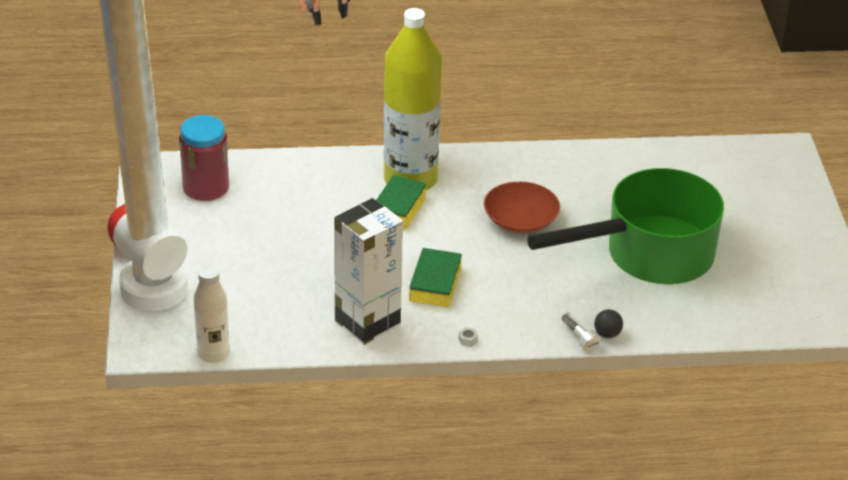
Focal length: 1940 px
(1) I'd like the distance from the camera to the bottle at x=211, y=316.
Solution: 2.73 metres
(2) Is the bowl at x=521, y=206 nearer than 2 metres to the camera or not? Reply YES or NO.
Solution: NO
(3) The spot at x=687, y=175 — depth?
Solution: 3.01 metres
